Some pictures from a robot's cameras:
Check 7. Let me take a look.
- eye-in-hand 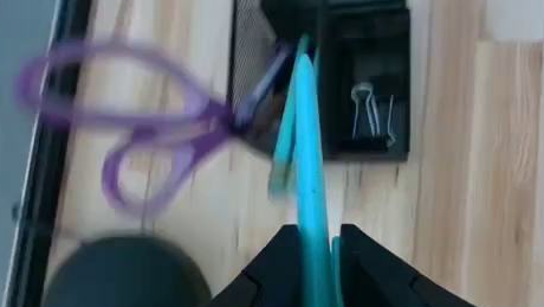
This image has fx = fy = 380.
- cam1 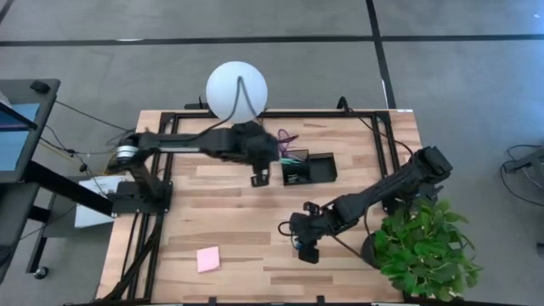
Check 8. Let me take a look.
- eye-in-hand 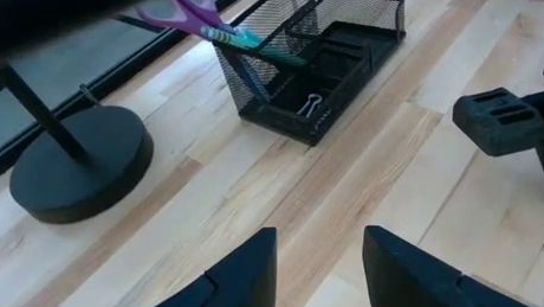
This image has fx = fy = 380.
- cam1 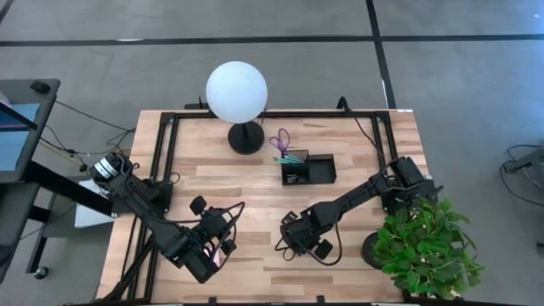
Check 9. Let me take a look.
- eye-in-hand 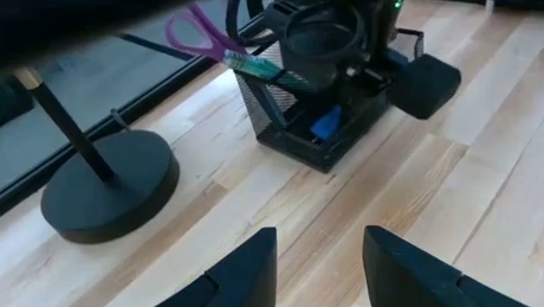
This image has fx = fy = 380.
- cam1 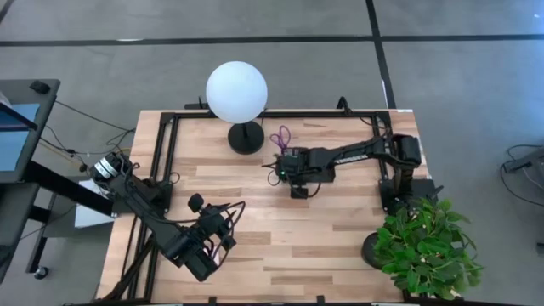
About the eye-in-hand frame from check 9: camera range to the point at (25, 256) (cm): 40.6
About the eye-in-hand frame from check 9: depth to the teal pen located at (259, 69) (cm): 36.9
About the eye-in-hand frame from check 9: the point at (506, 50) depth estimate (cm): 47.6
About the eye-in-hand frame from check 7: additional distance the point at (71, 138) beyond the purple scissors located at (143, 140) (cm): 19.8
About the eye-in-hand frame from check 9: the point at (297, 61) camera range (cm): 28.9
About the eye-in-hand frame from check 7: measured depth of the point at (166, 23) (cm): 36.5
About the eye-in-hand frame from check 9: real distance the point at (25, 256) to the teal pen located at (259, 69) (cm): 31.5
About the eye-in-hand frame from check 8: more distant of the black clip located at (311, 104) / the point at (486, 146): black clip located at (311, 104)
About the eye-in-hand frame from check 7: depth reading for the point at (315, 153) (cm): 12.0
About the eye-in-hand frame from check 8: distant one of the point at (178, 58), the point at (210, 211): point at (178, 58)
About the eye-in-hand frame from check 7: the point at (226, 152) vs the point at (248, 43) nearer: point at (248, 43)
